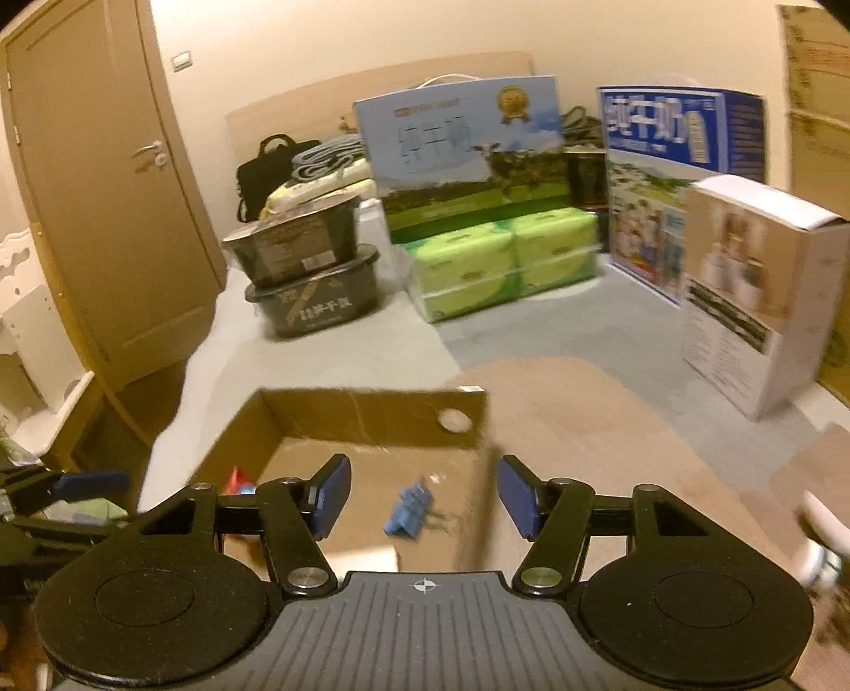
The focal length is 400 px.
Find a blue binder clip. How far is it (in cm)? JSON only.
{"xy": [407, 513], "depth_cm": 26.9}
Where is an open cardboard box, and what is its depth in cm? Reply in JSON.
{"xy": [361, 412], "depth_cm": 33.0}
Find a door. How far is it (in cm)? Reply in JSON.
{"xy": [107, 186], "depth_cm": 118.6}
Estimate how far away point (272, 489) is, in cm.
9.0
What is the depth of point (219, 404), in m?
0.463
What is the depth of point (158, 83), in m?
1.031
